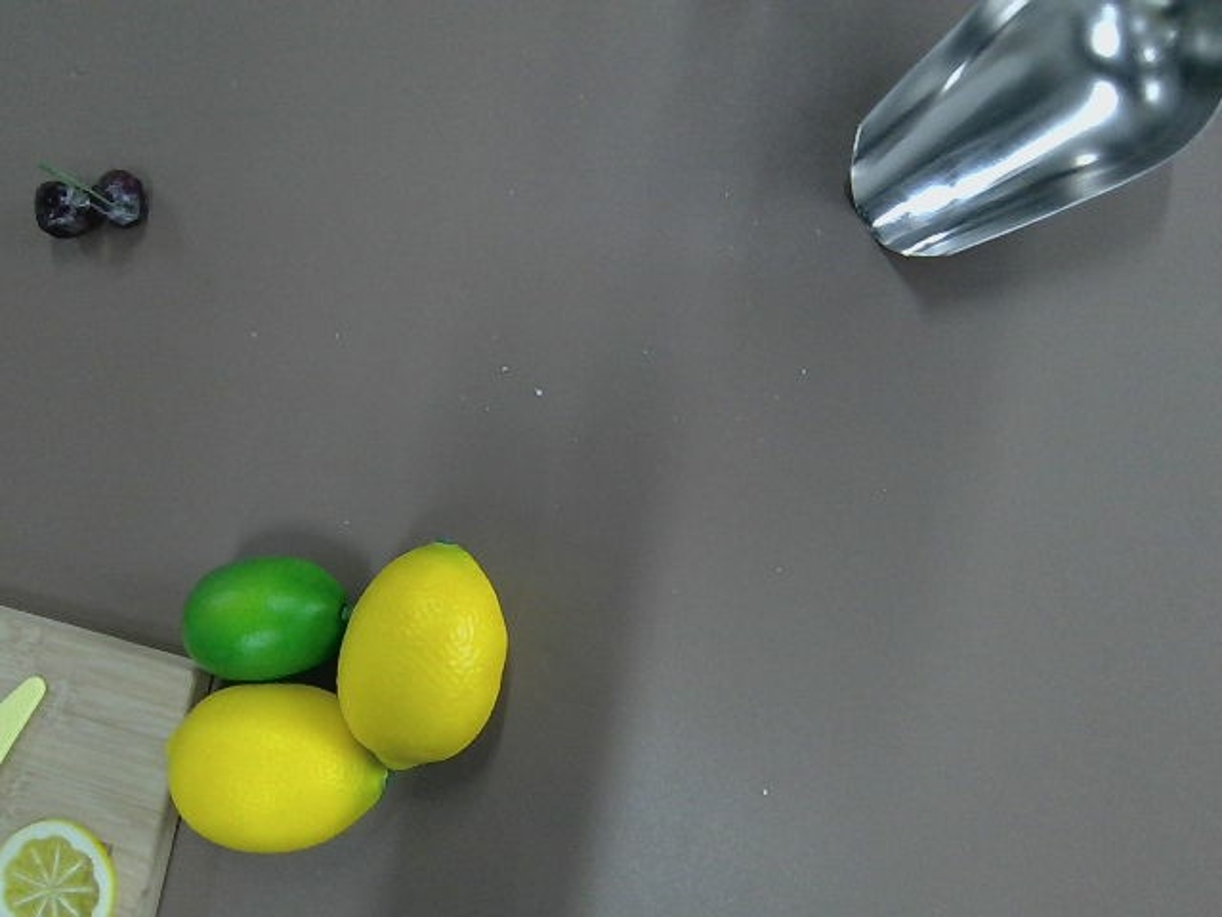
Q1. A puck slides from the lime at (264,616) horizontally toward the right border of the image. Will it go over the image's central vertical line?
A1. Yes.

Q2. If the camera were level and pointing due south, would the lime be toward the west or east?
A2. East.

